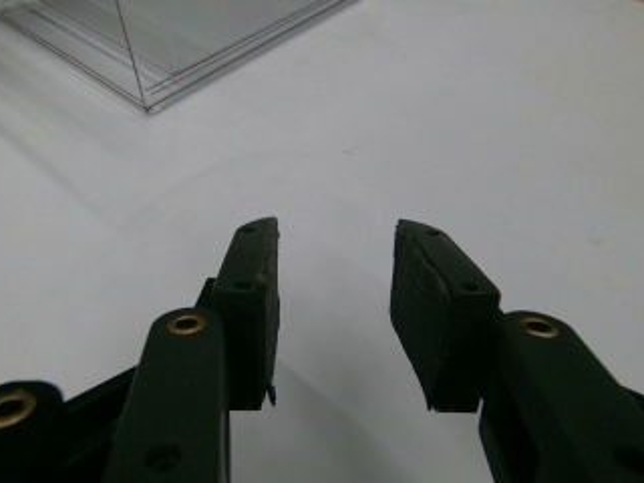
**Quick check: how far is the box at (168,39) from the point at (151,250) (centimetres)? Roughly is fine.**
The distance is about 16 cm.

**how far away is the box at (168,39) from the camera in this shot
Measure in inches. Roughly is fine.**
Maybe 10 in.

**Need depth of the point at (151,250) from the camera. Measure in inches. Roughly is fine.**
I'd estimate 6 in.

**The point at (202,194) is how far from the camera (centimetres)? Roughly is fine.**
I'd say 18 cm.

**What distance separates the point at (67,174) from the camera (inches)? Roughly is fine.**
It's roughly 7 in from the lens.

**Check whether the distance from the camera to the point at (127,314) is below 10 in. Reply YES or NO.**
YES

